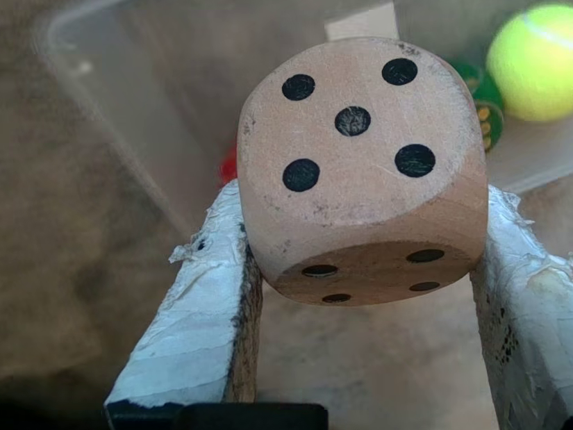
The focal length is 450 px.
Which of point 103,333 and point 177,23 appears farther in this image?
point 103,333

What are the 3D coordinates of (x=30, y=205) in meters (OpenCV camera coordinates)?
(-0.168, -0.006, 0.311)

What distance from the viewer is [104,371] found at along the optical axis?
44.0cm

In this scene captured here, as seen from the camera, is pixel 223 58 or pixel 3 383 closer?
pixel 223 58

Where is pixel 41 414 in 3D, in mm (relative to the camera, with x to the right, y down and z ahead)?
(-244, 199, 467)

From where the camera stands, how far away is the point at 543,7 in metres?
0.238

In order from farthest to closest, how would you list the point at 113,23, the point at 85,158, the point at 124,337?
the point at 124,337
the point at 85,158
the point at 113,23

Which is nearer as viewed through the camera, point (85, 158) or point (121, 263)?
point (85, 158)

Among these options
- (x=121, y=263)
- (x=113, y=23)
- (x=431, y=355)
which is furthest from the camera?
(x=431, y=355)

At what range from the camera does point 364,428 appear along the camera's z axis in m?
0.627

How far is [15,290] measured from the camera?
0.356m

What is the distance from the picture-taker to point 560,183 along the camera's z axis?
37.8 centimetres

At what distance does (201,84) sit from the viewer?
0.273m

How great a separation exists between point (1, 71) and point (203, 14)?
112 millimetres

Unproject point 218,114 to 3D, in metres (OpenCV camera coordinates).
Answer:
(-0.042, -0.062, 0.287)

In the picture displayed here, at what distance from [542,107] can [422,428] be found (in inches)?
22.56

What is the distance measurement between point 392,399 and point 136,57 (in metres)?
0.518

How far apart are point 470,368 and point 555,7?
18.70 inches

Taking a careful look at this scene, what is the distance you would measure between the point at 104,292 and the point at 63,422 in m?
0.207

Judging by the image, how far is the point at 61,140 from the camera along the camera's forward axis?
28.5cm

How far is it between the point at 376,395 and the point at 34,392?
0.382m

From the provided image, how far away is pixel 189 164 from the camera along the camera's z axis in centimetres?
27.2

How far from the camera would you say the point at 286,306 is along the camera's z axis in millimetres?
419
